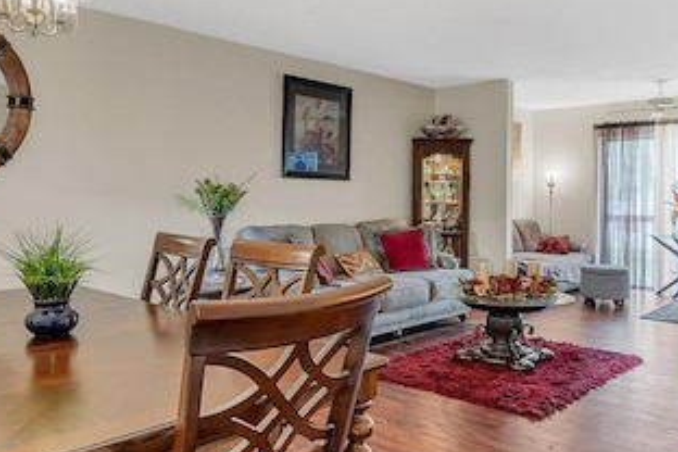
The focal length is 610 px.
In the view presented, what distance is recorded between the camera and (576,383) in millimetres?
3904

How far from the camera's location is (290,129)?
5385mm

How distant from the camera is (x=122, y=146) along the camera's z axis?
424cm

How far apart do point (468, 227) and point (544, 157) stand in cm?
277

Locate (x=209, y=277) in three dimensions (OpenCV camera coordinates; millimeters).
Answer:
(-953, 368, 4446)

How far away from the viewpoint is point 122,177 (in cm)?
424

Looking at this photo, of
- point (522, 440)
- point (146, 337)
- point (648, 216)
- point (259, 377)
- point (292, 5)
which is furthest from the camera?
point (648, 216)

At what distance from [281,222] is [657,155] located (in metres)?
5.11

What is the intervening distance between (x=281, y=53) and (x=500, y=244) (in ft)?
10.1

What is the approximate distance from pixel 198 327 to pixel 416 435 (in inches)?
95.1

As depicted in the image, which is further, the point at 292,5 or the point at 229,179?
the point at 229,179

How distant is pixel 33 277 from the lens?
1.81 meters

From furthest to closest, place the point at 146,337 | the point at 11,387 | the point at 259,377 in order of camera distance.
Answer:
the point at 146,337 → the point at 11,387 → the point at 259,377

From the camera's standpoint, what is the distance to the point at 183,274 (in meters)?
2.51

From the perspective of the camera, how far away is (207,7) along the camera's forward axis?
4.00 meters

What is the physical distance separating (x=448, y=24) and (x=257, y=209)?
84.4 inches

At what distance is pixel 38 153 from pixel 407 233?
129 inches

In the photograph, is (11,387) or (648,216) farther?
(648,216)

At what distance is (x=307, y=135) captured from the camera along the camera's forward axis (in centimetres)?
559

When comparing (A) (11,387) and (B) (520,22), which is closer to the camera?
(A) (11,387)

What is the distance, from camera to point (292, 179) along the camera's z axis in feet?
18.0

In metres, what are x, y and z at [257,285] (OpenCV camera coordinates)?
(-0.29, 0.21, 2.17)

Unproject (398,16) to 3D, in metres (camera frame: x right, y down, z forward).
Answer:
(0.41, -1.46, 4.22)
